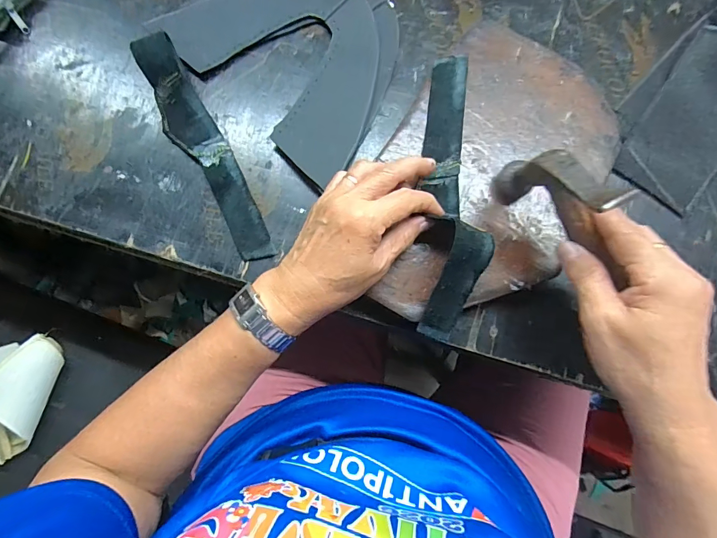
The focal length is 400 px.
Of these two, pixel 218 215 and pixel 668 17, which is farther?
pixel 668 17

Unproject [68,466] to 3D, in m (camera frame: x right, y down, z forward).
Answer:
(-0.196, 0.133, 0.259)

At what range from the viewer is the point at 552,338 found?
342 mm

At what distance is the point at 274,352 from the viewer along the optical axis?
299 millimetres

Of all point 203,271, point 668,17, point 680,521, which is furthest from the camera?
point 668,17

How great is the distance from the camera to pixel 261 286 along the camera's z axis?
0.993 feet

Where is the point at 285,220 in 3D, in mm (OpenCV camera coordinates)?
(-66, -43, 349)

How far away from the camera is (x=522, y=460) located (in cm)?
42.5

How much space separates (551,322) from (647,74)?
24.8 cm

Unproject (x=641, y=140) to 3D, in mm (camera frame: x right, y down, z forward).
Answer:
(246, -113, 363)

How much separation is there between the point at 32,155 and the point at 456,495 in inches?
17.68

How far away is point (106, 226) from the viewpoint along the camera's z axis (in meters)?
0.338

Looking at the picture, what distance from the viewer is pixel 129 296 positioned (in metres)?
1.051

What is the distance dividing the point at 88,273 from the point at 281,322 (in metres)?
0.982

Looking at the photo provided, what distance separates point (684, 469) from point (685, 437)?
0.059 feet

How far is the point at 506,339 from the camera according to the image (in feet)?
1.121

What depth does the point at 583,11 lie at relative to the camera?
394 mm

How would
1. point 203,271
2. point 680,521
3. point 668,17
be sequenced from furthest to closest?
point 668,17 → point 203,271 → point 680,521

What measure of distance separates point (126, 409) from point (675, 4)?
60.5 cm

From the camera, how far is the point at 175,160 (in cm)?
35.2

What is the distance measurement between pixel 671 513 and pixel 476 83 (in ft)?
1.095

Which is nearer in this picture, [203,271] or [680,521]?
[680,521]

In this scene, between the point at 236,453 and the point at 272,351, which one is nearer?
the point at 272,351
